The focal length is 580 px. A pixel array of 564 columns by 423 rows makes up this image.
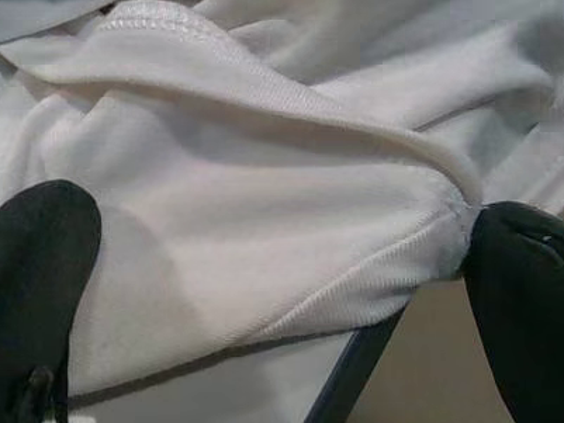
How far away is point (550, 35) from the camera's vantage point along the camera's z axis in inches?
4.45

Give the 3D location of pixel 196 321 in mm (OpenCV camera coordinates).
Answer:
(-15, 19, 100)

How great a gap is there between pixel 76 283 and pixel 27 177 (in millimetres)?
30

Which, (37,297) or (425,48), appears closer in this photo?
(37,297)

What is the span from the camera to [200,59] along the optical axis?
4.21 inches

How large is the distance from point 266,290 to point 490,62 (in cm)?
5.9

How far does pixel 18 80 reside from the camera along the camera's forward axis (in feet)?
0.406

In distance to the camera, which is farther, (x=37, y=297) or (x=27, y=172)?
(x=27, y=172)

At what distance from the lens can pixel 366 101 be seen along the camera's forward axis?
4.31 inches

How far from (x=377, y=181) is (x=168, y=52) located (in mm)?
47

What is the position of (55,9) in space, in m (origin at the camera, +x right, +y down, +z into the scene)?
(-0.050, -0.045, 0.120)

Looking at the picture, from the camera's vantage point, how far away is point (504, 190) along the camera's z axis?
0.116 metres

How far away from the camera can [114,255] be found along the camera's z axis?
10.3cm

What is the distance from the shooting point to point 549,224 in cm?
9.0

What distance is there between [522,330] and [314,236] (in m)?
0.036

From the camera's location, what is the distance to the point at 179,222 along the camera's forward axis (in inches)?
4.22

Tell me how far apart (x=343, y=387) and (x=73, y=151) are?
0.067m

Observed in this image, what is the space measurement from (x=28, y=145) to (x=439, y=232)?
0.265ft

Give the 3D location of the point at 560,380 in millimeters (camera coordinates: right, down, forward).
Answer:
(36, 22, 77)

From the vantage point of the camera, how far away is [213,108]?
4.20 inches
